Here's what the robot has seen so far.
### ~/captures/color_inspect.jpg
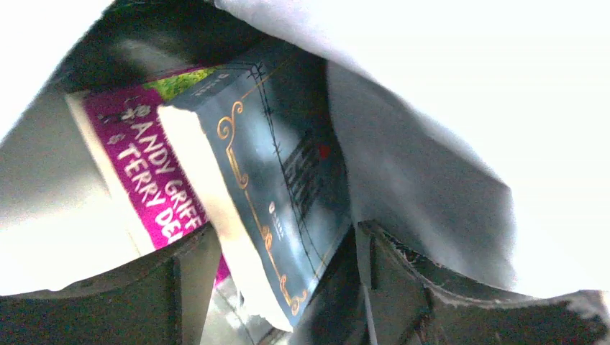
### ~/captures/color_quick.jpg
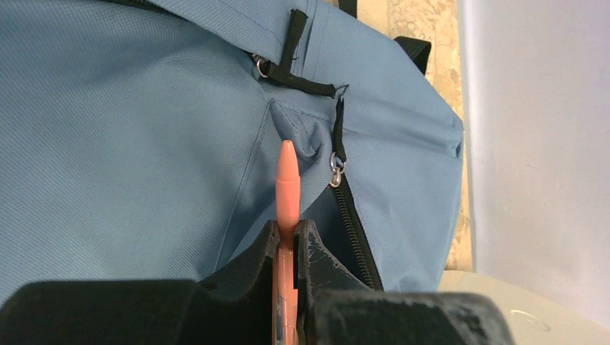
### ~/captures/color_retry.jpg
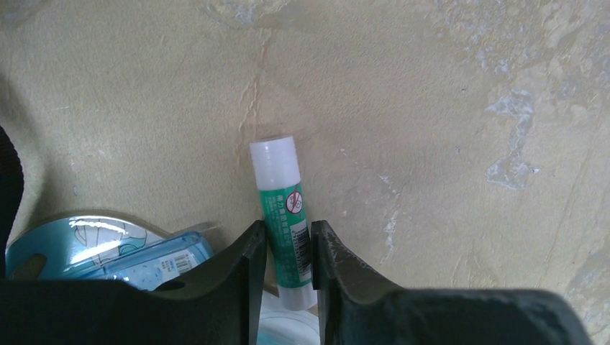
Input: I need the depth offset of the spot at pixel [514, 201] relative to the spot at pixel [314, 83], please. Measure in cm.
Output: 3.8 centimetres
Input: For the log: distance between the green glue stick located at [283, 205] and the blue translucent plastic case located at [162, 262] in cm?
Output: 5.6 centimetres
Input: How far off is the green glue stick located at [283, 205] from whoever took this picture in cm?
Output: 13.1 centimetres
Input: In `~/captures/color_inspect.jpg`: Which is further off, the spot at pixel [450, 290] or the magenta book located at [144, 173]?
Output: the magenta book located at [144, 173]
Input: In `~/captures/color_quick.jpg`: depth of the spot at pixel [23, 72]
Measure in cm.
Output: 11.0 centimetres
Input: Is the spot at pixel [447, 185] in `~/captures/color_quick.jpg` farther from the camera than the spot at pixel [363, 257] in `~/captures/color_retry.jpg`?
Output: yes
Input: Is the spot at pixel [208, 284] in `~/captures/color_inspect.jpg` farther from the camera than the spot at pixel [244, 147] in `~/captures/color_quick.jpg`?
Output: no
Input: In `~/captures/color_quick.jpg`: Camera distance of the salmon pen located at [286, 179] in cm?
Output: 13.0 centimetres
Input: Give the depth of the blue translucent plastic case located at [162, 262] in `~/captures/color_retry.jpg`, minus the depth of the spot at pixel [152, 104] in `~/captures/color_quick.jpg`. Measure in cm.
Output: -2.1 centimetres
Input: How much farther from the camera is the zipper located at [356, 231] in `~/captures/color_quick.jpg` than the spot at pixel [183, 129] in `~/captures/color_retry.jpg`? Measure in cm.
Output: 2.4 centimetres
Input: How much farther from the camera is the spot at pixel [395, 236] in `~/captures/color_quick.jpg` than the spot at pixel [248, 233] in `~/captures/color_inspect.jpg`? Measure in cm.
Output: 6.7 centimetres
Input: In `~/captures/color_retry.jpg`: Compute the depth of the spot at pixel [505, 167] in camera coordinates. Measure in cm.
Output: 18.0 centimetres
